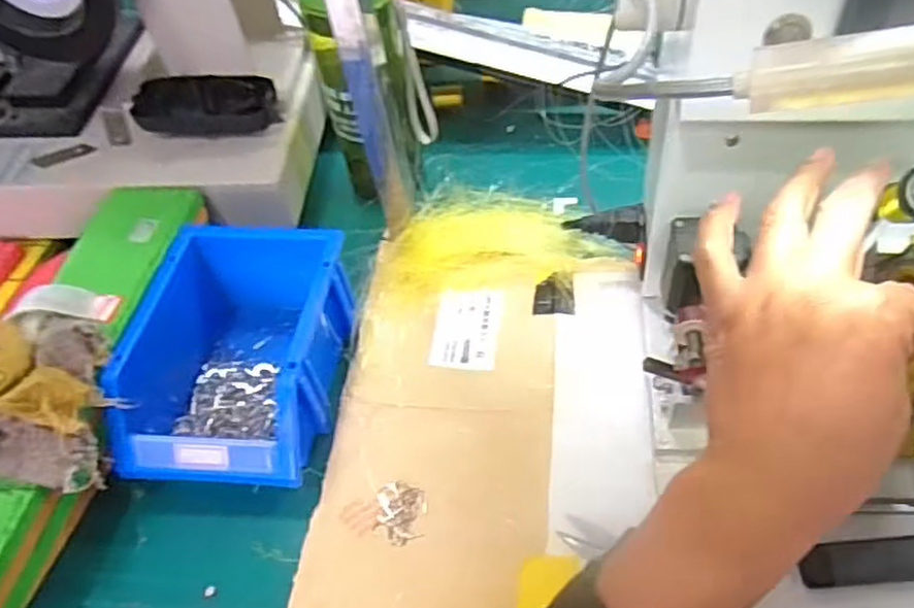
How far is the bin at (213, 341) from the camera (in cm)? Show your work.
Opposite edges: (227, 227), (227, 484)
Physical size ~ 17.4 cm
Size in pixels = 484 - 227 = 257 px
Focal length ~ 680 px
Distance = focal length * physical size / size in pixels = 680 * 17.4 / 257 = 46.0 cm
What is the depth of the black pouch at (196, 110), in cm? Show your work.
Opposite edges: (130, 107), (279, 107)
Physical size ~ 12.0 cm
Size in pixels = 279 - 130 = 149 px
Distance = focal length * physical size / size in pixels = 680 * 12.0 / 149 = 54.8 cm
